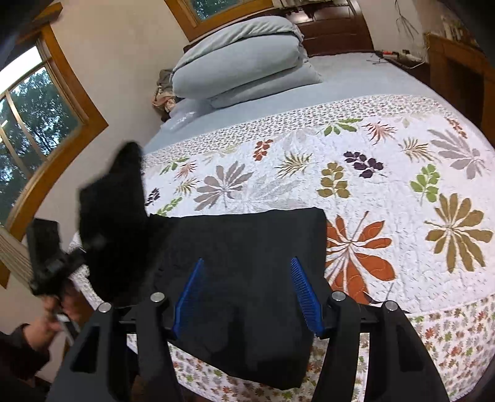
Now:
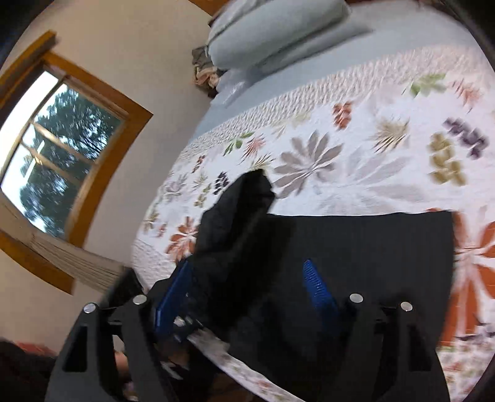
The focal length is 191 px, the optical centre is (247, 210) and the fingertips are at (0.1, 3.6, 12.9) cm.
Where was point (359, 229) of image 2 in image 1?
[241, 224]
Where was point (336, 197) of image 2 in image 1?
[237, 209]
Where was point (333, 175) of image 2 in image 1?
[240, 193]
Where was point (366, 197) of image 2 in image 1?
[261, 208]
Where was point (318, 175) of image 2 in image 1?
[228, 194]
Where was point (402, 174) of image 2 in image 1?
[293, 192]
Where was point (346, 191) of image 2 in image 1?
[246, 205]
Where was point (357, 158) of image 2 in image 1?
[262, 181]
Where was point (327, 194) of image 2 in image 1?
[231, 207]
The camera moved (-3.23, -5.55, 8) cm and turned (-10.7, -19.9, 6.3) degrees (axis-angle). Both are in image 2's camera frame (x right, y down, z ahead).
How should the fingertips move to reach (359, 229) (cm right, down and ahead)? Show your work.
Same point in image 1: (241, 224)
Lens distortion: too large to triangulate
Estimated depth: about 16.0 cm
Right of the camera: about 10.9 cm
Down from the camera: about 1.8 cm
Offset = (right, down, depth) - fingertips = (10.9, 1.8, 16.0) - (0.1, 3.6, 12.9) = (10.8, -1.8, 3.1) cm
Between the fingers? no
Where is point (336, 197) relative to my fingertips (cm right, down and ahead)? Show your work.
Same point in image 1: (237, 209)
Lens distortion: too large to triangulate
Estimated depth: about 27.5 cm
Right of the camera: about 13.9 cm
Down from the camera: about -2.1 cm
Offset = (right, down, depth) - fingertips = (13.9, -2.1, 27.5) - (0.1, 3.6, 12.9) = (13.8, -5.7, 14.6) cm
Between the fingers? no
